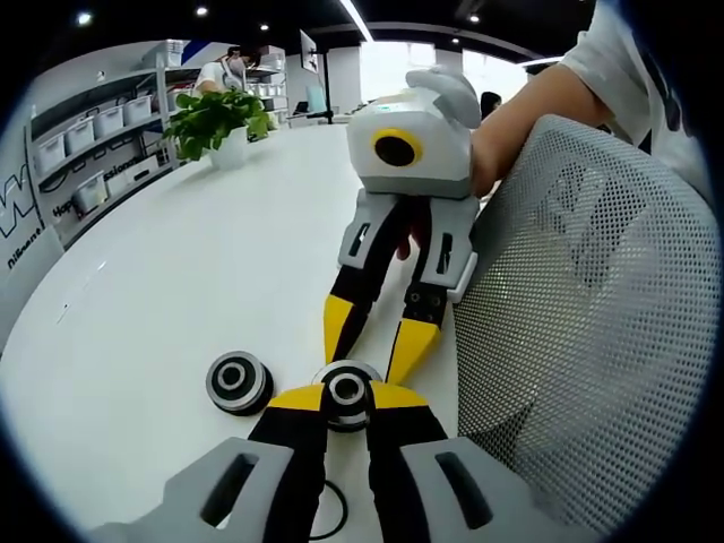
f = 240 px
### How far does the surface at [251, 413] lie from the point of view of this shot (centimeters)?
12.0 centimeters

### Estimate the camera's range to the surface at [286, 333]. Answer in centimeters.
17.4 centimeters

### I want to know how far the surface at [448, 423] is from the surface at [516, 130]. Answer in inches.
10.2 inches

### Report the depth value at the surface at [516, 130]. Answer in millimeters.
165 millimeters

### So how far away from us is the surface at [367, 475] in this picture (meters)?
0.096 meters

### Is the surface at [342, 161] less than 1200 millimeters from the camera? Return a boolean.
true

